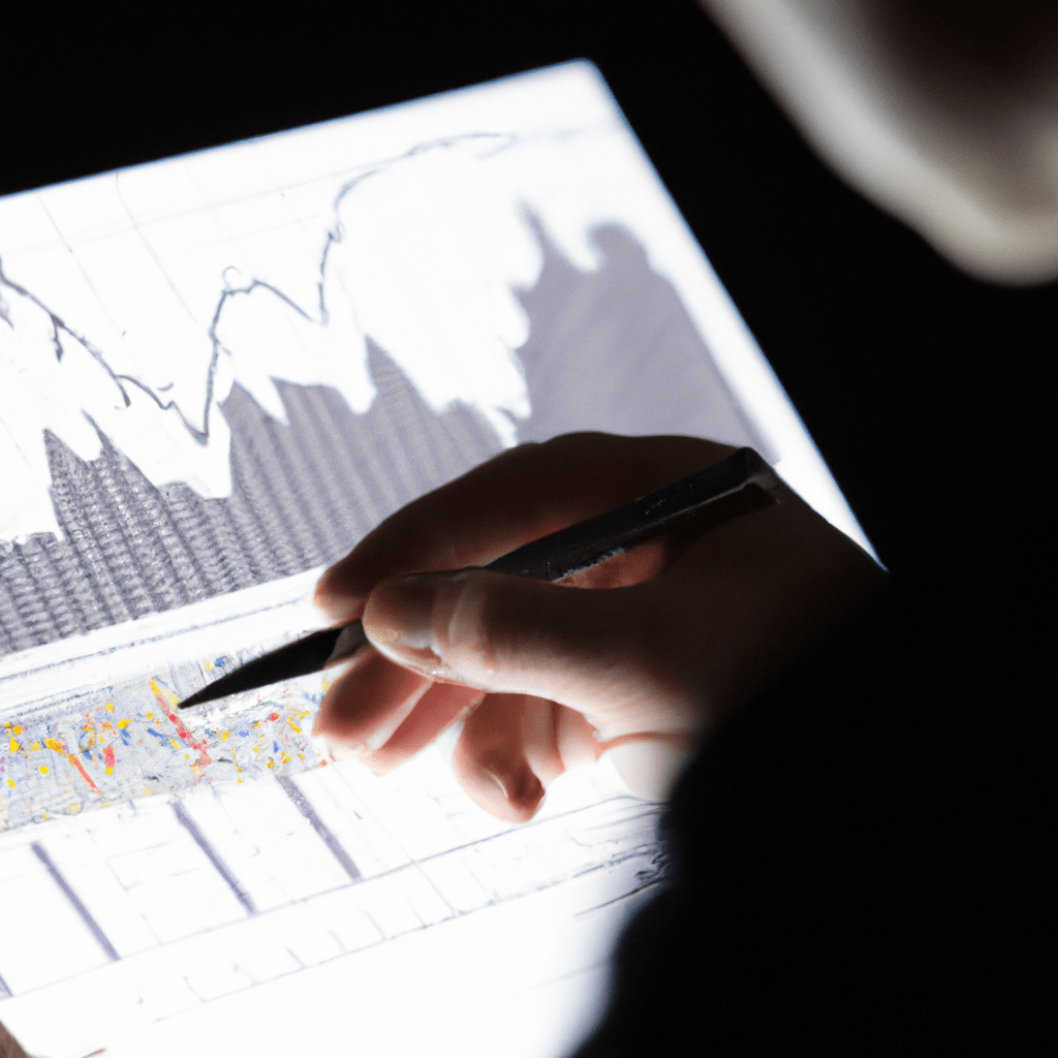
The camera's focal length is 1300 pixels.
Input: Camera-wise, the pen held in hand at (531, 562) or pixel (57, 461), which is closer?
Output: The pen held in hand at (531, 562)
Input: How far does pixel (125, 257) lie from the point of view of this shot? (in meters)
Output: About 0.332 m
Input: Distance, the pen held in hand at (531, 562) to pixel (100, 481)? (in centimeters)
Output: About 11.3 cm
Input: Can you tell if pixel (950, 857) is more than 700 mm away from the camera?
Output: No
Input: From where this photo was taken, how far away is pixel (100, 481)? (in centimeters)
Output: About 30.9 cm
